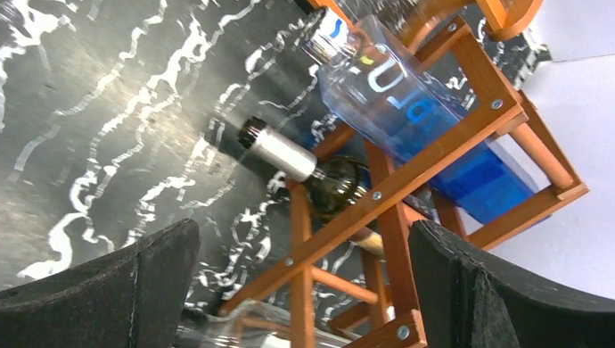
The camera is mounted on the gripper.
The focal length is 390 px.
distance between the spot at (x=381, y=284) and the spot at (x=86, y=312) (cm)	35.4
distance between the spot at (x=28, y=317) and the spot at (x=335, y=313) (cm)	44.2
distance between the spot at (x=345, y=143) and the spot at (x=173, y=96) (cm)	16.6
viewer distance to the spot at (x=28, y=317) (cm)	6.4
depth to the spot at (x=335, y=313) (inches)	18.6
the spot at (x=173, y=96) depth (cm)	35.7
